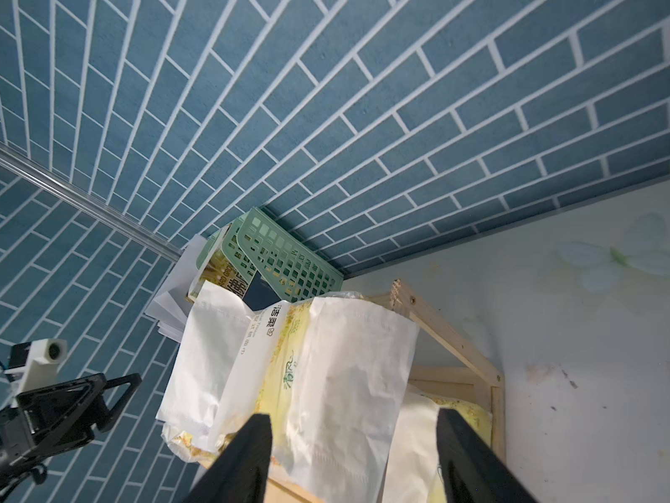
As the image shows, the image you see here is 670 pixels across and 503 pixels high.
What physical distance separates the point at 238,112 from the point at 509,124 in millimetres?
390

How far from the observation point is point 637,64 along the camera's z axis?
0.281 m

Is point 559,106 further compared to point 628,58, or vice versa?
point 559,106

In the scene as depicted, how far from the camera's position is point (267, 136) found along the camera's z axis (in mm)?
472

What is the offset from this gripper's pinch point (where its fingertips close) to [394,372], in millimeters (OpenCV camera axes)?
(38, 27, 104)

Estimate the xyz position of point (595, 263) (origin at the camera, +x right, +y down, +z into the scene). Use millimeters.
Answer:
(330, 15, 343)

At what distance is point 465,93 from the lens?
1.129 feet

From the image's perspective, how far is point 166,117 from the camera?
1.637 feet

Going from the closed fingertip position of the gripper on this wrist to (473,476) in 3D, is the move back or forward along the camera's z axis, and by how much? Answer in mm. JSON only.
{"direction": "back", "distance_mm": 29}

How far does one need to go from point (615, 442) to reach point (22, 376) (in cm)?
64.0

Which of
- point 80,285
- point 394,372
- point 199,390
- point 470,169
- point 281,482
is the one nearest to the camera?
point 394,372

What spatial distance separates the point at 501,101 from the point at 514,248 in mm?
205

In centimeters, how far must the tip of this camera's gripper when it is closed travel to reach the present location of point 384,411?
10.6

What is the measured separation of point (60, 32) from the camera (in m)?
0.429

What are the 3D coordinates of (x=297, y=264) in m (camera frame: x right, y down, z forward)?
(-0.083, 0.028, 0.635)

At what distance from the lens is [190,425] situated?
10.40 inches

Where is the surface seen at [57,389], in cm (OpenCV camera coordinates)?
(-31.9, 14.8, 33.4)

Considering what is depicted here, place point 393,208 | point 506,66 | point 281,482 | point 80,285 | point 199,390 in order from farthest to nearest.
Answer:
point 80,285 → point 393,208 → point 506,66 → point 199,390 → point 281,482

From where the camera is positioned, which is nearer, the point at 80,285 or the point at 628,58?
the point at 628,58

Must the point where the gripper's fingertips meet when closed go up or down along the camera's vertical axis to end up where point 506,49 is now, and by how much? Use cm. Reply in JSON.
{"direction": "up", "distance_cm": 25.5}

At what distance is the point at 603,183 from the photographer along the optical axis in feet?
1.266

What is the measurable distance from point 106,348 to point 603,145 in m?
1.053

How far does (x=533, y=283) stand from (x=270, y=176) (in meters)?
0.464

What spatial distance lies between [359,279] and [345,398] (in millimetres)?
484

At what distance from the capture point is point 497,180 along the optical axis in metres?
0.424

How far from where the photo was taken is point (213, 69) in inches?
16.08
